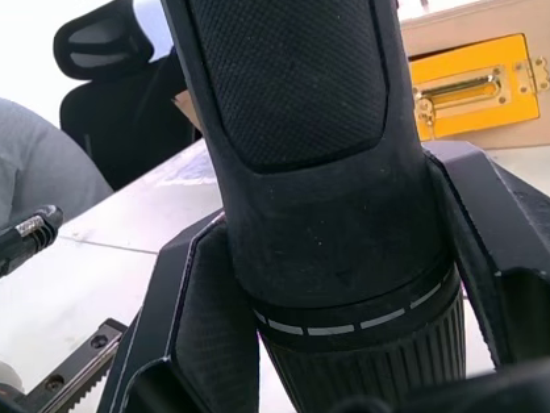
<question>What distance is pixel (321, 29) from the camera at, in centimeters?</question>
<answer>6.2</answer>
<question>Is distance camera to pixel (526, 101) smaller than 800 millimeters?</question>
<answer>yes</answer>
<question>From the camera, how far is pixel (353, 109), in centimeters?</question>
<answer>6.6</answer>
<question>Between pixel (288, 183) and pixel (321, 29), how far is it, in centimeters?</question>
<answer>2.0</answer>
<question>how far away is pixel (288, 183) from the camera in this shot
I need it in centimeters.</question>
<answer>7.0</answer>
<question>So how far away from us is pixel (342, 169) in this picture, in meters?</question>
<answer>0.069</answer>
